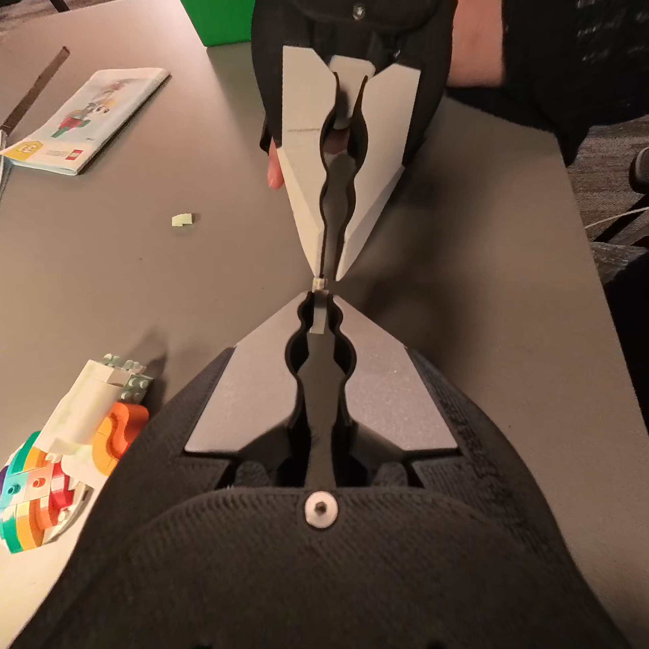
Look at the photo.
Prompt: is the camera less than 460 millimeters away from the spot at (460, 0)
Response: Yes.

Prompt: In terms of distance from the camera, does the spot at (472, 94) exceed the spot at (287, 284)?
Response: Yes.

Prompt: For this image, determine the depth of the spot at (181, 617). Answer in millimeters.
Response: 39 millimeters.

Prompt: Compute the norm of the vector from the spot at (98, 395) to the spot at (261, 220). Answer in millimeters.
Response: 158 millimeters.

